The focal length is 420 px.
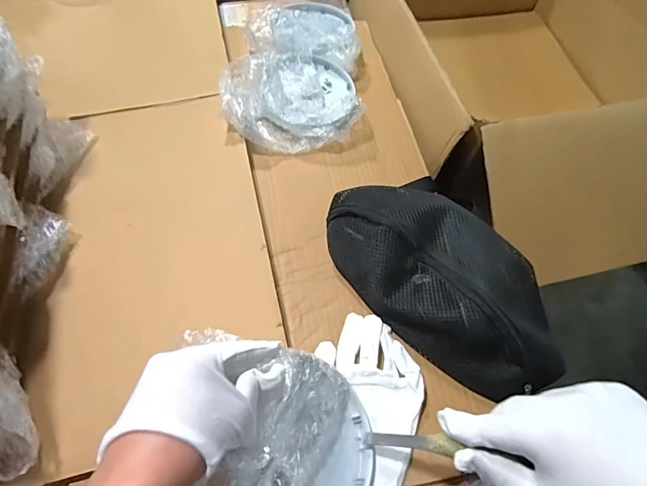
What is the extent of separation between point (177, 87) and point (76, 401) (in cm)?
41.6

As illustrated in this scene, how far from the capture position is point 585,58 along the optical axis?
32.69 inches

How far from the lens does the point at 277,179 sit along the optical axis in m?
0.53

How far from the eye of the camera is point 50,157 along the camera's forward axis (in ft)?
1.50

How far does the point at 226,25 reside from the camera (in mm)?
684

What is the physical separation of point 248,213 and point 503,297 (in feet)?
0.91

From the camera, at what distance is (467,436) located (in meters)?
0.29

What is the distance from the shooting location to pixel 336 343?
1.397 feet

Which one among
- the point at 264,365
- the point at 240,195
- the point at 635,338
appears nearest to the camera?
the point at 264,365

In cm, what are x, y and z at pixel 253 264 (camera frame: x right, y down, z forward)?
(-7.4, 2.2, 44.3)

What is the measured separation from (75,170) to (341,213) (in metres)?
0.32

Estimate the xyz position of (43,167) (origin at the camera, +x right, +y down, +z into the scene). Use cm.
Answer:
(-30.1, -8.1, 45.2)

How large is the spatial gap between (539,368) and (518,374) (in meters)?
0.02

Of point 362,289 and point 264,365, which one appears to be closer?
point 264,365

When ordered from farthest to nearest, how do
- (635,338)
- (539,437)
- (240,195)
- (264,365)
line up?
(635,338) > (240,195) > (264,365) > (539,437)

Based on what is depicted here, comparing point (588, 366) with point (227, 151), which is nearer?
point (227, 151)

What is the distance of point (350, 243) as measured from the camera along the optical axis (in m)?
0.45

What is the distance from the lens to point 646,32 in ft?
2.30

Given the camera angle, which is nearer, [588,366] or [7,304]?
[7,304]

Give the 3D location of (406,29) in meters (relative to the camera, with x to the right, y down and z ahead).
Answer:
(0.119, -0.306, 0.603)

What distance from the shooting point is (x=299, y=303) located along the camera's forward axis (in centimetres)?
44.7

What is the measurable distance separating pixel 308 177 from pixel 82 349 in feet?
1.02

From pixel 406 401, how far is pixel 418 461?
0.05 metres
